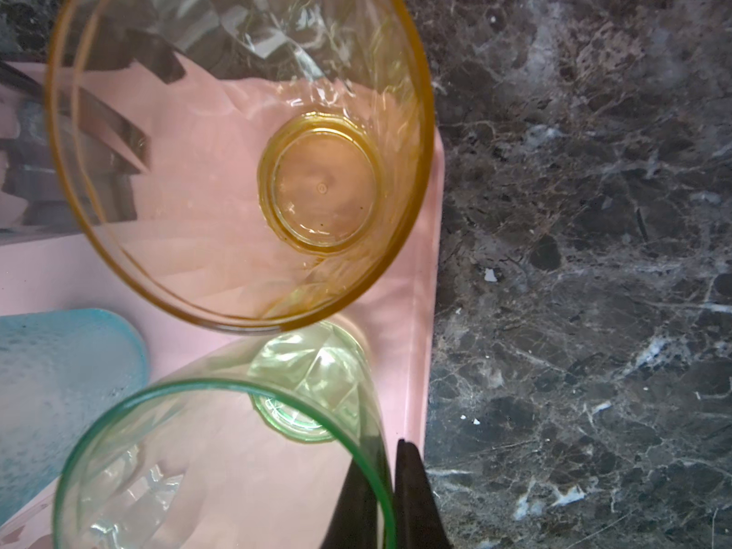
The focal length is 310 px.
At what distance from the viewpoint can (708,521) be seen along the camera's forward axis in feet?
0.550

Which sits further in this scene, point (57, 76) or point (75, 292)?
point (75, 292)

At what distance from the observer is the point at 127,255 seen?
7.7 cm

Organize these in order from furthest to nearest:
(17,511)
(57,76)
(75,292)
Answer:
(75,292) > (17,511) > (57,76)

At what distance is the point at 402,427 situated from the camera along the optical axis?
17.0 cm

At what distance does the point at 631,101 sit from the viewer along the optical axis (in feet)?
0.474

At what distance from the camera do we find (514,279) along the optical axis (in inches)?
6.29

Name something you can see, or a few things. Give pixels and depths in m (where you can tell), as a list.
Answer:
- amber glass (322, 190)
- yellow-green glass (298, 395)
- tray (406, 333): 0.162 m

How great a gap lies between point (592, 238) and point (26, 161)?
0.241 metres

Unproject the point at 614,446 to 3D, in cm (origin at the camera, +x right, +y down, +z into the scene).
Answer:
(14.3, 9.3, 16.7)

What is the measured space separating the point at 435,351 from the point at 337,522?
0.116 metres

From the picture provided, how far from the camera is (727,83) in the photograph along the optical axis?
140mm

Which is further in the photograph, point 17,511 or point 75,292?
point 75,292

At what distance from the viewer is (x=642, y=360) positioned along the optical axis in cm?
16.0

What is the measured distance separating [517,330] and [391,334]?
0.068 meters

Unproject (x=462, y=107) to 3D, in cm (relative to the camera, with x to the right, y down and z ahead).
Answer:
(4.8, -7.6, 15.2)

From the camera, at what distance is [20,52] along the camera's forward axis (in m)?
0.166

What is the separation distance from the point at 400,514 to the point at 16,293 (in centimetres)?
23.3
